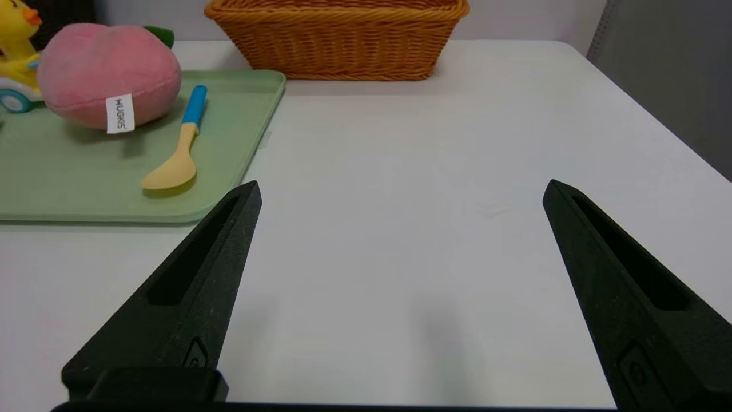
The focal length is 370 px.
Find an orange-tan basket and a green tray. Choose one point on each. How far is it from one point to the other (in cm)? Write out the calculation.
Orange-tan basket: pixel (338, 42), depth ≈ 41.7 cm
Green tray: pixel (68, 189), depth ≈ 29.8 cm
Offset in the image plane ≈ 27.1 cm
Depth offset = 41.7 - 29.8 = 11.9 cm
Straight-line distance = √(offset in the image plane² + depth offset²) = √(27.1² + 11.9²) = 29.6 cm
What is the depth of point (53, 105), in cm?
31.2
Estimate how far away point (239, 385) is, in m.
0.181
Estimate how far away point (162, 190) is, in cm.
29.5
